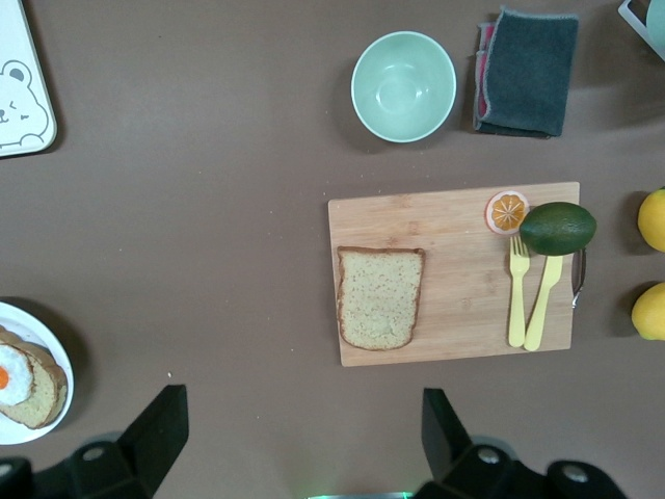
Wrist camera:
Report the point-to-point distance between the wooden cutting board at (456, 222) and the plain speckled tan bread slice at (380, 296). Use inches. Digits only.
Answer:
5.6
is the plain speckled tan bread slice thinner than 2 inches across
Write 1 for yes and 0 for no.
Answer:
0
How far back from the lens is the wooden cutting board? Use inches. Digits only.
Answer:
21.0
